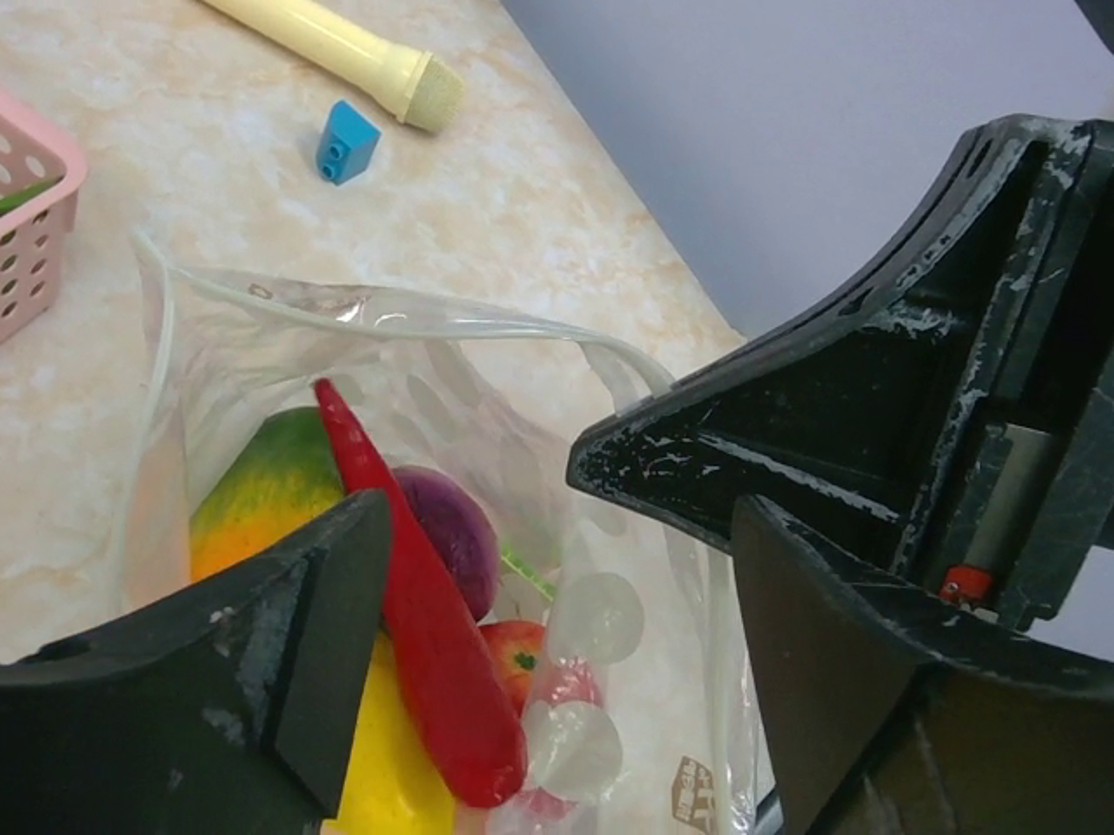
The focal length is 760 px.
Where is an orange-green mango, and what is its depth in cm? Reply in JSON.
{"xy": [279, 487], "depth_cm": 26.3}
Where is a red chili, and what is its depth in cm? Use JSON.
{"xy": [463, 717], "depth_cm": 22.3}
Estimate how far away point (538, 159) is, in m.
0.584
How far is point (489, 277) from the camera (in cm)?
49.1
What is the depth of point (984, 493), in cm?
13.6
